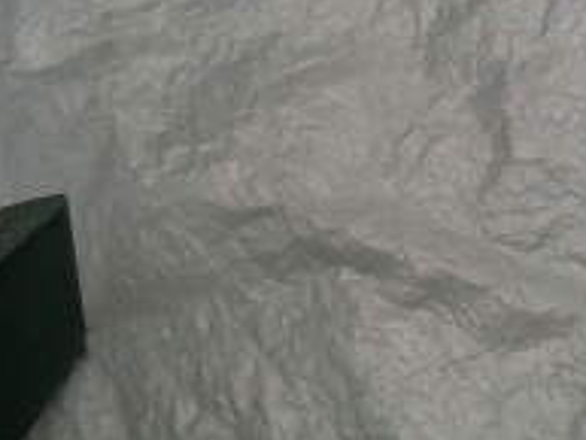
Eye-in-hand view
I need to know: is the bag at (384, 122) over 3 inches from the camera? Return a boolean.
true
What's the distance from my viewpoint to pixel (110, 323)? Tell me briefly.
About 5.2 inches from the camera.
For pixel (223, 135) and pixel (299, 377), which is farther from the camera? Answer in a sentence.
Pixel (223, 135) is more distant.
Give me the range from the camera to pixel (68, 402). Tell me briefly.
Estimated at 4.2 inches.
